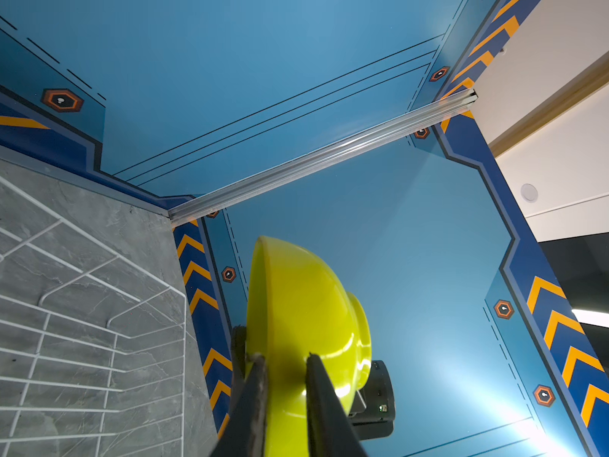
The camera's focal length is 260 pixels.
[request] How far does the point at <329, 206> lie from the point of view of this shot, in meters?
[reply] 0.767 meters
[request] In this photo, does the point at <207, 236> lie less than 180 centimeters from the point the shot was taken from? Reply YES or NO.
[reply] YES
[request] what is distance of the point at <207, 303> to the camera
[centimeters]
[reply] 75.4 centimeters
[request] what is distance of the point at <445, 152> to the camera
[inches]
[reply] 30.0 inches
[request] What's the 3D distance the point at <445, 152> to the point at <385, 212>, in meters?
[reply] 0.239 meters
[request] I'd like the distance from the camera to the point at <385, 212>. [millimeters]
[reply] 750 millimeters
